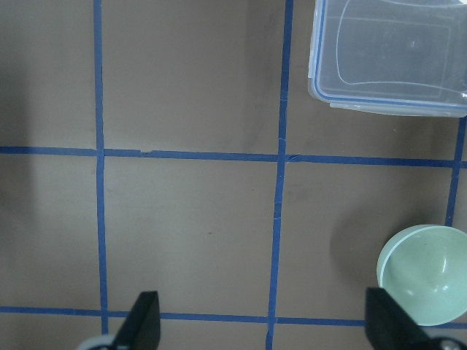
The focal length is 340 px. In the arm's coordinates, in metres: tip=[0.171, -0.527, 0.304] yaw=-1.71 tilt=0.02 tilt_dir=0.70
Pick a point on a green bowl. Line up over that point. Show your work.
Green bowl: at (422, 262)
Spot straight below the gripper: (247, 194)
Gap right in the picture ≈ 0.245 m
Gap up in the picture ≈ -0.103 m
Picture right, in the arm's axes = (cos(yaw), sin(yaw)) = (cos(-1.71), sin(-1.71)) = (-0.139, -0.990)
Picture up, in the arm's axes = (-sin(yaw), cos(yaw)) = (0.990, -0.139)
Move = gap right × picture right + gap up × picture up = 0.245 × (-0.139, -0.990) + (-0.103) × (0.990, -0.139) = (-0.136, -0.228) m
Target = tip + move = (0.171, -0.527) + (-0.136, -0.228) = (0.035, -0.755) m
Length of the move = √((-0.136)² + (-0.228)²) = 0.265 m
Lined up before the move (within 0.02 m)? 0.265 ≥ 0.02, so no
